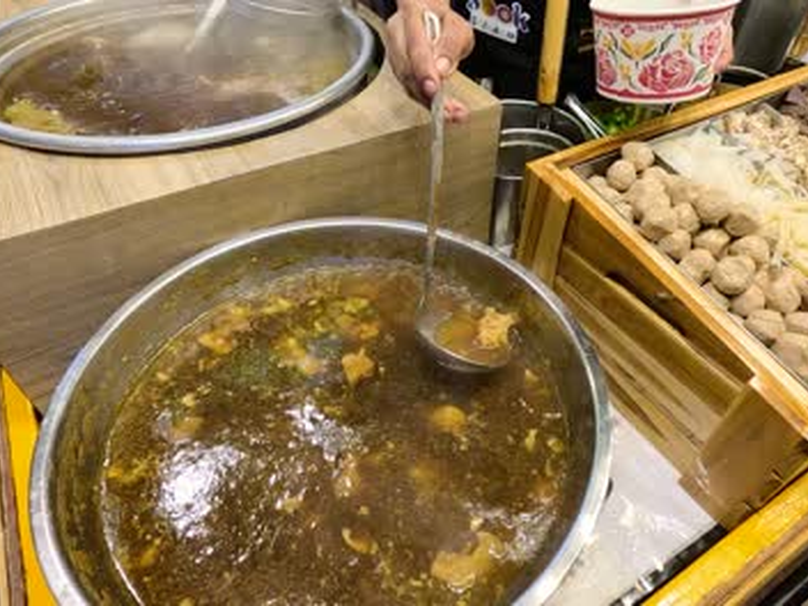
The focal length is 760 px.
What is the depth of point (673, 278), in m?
0.61
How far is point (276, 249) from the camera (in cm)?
68.2
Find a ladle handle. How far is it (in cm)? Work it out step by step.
Location: (434, 161)
Opposite edges: (423, 306), (437, 14)
Size in the image = √((437 - 423)² + (306 - 14)²) = 292 px
Actual size ≈ 26.0 cm
Depth = focal length × actual size / size in the image = 760 × 26.0 / 292 = 67.7 cm
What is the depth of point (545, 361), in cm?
63.6
